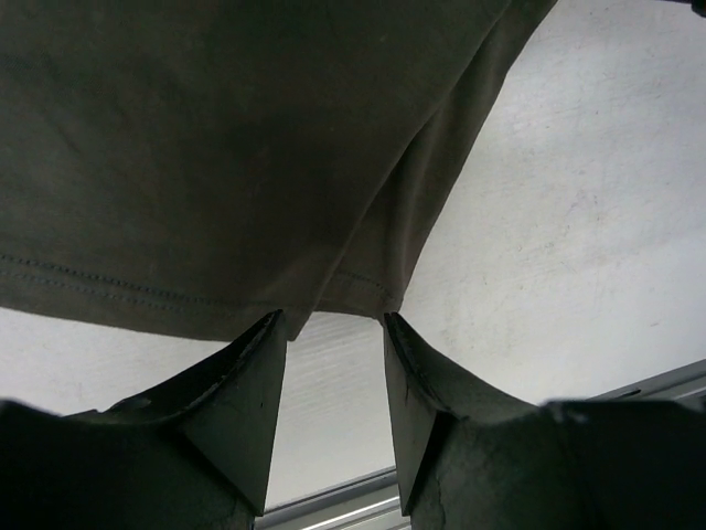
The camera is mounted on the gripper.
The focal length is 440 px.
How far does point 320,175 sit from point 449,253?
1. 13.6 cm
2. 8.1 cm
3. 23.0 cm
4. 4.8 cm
2
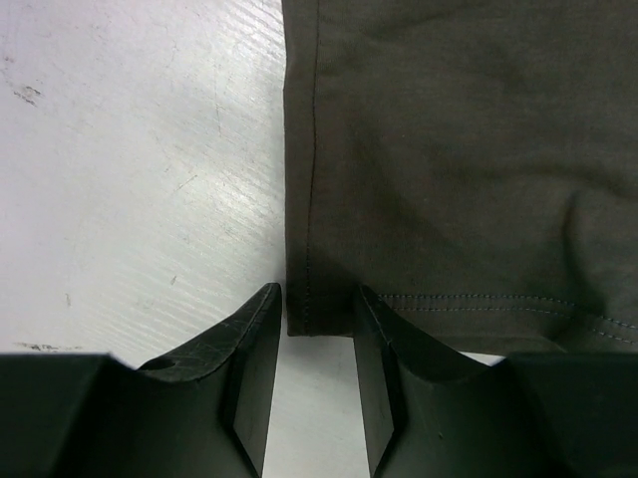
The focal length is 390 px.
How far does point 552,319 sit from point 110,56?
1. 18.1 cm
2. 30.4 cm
1
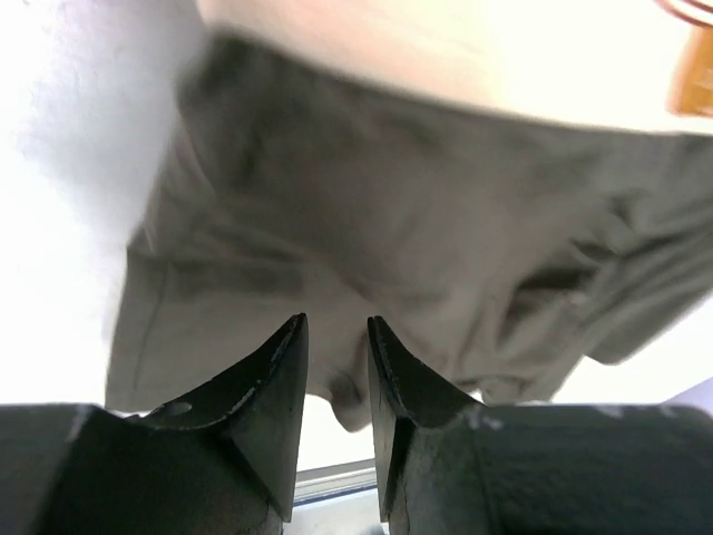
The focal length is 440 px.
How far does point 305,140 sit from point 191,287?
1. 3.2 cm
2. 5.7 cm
2
